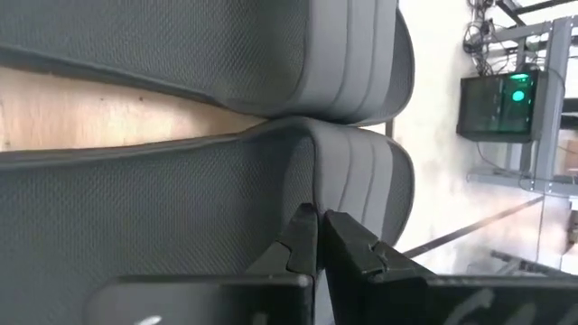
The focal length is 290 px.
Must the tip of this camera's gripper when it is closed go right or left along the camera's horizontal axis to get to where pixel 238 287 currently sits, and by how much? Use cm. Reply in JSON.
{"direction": "left", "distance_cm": 1.7}

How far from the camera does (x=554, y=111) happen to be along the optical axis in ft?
6.511

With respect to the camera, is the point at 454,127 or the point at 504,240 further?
the point at 504,240

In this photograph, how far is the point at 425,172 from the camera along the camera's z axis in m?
2.129

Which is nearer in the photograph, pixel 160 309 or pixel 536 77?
pixel 160 309

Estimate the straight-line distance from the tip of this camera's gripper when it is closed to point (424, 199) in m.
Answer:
2.278

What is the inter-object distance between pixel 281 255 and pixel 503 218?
3.872 metres

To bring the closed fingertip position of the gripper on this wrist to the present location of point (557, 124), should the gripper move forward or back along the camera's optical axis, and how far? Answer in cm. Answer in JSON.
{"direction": "forward", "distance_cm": 192.4}

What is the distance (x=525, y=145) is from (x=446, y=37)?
1.030 m

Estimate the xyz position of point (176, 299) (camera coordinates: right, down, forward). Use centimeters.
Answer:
(-1.4, 1.7, 3.6)

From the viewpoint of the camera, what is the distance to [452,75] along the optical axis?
2.190m

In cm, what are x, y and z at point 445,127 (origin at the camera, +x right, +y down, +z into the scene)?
(118.0, -28.0, 222.0)

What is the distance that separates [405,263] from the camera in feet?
0.209

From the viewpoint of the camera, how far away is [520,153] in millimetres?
2372

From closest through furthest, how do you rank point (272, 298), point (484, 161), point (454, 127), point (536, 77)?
point (272, 298) < point (536, 77) < point (454, 127) < point (484, 161)

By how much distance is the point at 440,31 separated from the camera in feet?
6.683

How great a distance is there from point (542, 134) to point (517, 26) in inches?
39.34

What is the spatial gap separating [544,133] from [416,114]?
36.85 inches

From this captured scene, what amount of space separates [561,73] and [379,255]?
275.0cm

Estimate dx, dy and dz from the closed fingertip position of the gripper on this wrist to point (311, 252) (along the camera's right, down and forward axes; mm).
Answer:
(-6, 2, -40)

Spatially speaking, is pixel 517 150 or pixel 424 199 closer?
pixel 424 199

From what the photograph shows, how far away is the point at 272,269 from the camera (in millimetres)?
60

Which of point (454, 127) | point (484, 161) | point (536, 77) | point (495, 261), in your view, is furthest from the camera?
point (495, 261)

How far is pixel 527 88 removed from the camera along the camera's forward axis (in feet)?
6.586

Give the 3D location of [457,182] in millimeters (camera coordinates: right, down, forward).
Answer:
(1388, 151, 2426)

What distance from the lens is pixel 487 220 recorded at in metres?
2.892

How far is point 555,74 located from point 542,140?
17.88 inches
